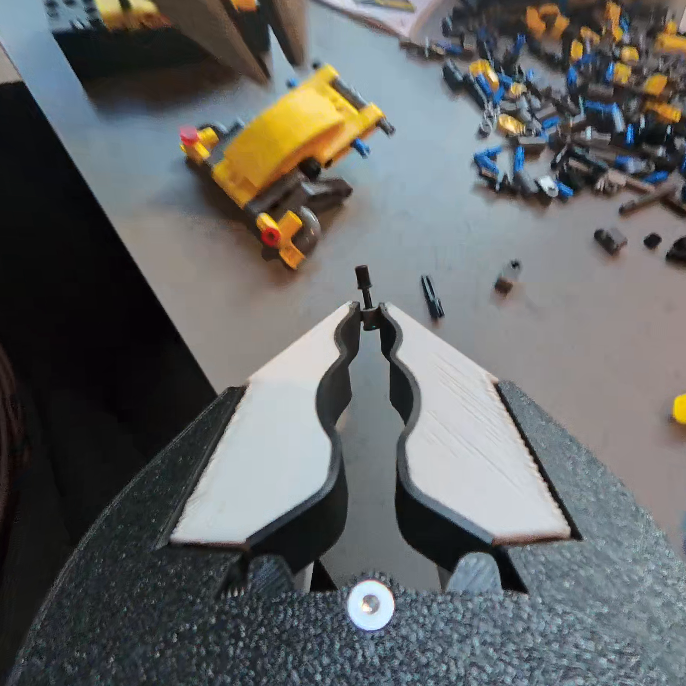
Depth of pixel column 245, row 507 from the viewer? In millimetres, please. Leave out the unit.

69

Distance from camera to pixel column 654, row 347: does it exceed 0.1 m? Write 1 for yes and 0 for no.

1

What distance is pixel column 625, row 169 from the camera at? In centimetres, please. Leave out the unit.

21.7

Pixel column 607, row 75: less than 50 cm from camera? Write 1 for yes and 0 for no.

1

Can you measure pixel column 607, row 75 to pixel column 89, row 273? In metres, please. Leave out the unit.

0.382

